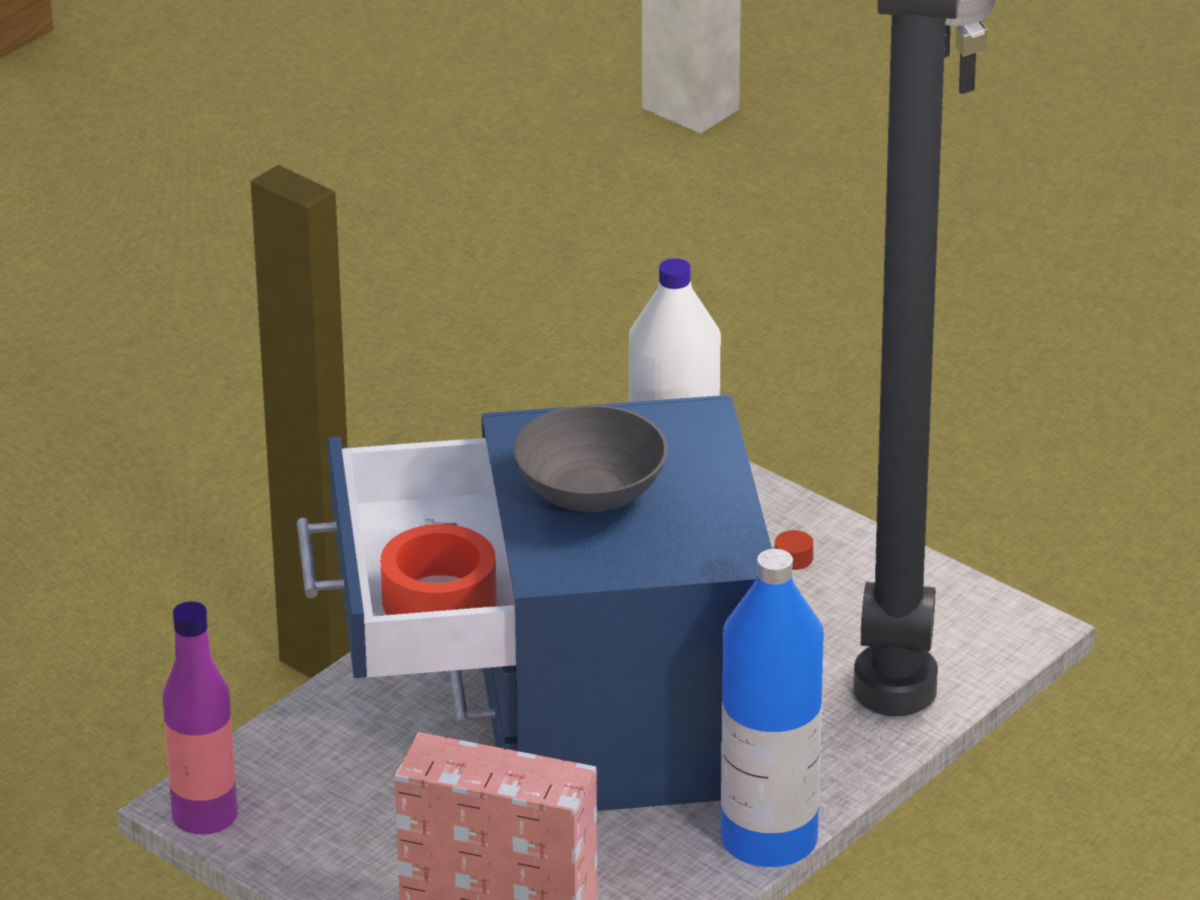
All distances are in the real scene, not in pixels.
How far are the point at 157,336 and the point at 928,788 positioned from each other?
1.431 meters

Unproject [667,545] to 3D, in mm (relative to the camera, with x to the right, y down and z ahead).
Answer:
(60, 85, 3949)

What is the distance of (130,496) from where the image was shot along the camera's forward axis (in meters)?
5.916

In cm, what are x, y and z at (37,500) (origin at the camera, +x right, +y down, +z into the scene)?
(-75.0, 6.7, 591.0)

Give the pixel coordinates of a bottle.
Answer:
(198, 730)

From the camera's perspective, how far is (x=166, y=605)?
571.9cm

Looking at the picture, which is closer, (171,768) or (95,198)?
(171,768)

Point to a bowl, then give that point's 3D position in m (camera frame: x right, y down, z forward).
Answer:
(590, 456), at (-0.009, 0.006, 4.046)

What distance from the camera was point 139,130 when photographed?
6687mm

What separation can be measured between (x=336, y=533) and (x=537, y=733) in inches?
10.67

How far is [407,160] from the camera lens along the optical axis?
6.612 metres

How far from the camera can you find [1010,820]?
5358 millimetres

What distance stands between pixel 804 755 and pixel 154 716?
1.782 meters

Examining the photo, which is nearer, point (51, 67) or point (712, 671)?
point (712, 671)

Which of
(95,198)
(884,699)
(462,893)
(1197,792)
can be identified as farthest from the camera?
(95,198)

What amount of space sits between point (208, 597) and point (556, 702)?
1.835 meters

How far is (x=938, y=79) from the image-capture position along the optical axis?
371.6 centimetres

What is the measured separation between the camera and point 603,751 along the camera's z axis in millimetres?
3997

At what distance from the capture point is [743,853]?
397.2cm
